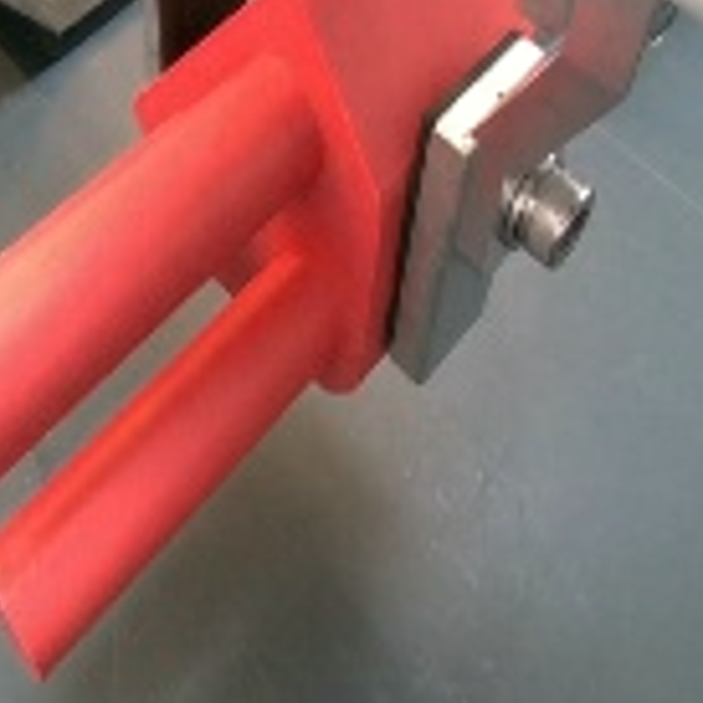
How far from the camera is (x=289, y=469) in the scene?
0.197 meters

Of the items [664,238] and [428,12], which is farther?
[664,238]

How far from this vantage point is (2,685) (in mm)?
169

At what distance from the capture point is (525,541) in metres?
0.194

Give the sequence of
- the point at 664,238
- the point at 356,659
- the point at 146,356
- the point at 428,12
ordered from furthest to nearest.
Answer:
the point at 664,238, the point at 146,356, the point at 356,659, the point at 428,12

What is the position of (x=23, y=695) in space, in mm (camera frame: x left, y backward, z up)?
(72, -168, -57)

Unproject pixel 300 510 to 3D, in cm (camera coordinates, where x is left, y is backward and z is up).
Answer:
(1.3, -19.3, -2.9)

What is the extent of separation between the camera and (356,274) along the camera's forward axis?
129 millimetres

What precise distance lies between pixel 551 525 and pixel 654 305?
0.060 meters

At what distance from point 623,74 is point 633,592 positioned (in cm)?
11.1

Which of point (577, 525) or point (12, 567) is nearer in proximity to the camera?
point (12, 567)

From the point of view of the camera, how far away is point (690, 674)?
7.24 inches

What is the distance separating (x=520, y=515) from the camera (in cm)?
19.7

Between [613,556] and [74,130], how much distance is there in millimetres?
175

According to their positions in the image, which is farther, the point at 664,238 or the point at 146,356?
the point at 664,238

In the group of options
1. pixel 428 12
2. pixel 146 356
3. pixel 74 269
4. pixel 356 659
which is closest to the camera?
pixel 74 269

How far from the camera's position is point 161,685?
0.172 m

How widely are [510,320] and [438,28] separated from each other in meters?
0.101

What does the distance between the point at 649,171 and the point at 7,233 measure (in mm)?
187

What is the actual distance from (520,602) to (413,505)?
0.029 metres

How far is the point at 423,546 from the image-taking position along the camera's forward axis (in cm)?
19.1

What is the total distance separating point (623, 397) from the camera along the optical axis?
0.699ft

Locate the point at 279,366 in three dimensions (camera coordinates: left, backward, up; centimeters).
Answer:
(1.2, -13.0, -0.2)
